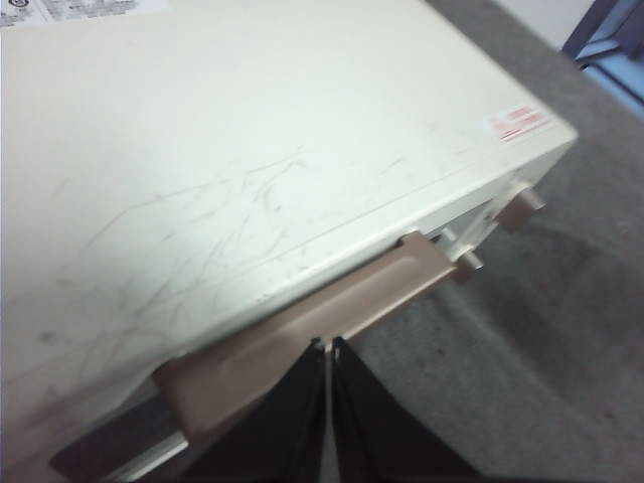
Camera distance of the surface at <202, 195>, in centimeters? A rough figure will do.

It's roughly 19 centimeters from the lens.

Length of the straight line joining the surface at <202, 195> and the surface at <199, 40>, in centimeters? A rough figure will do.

Around 11 centimeters.

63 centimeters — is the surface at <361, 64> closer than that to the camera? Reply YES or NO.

YES

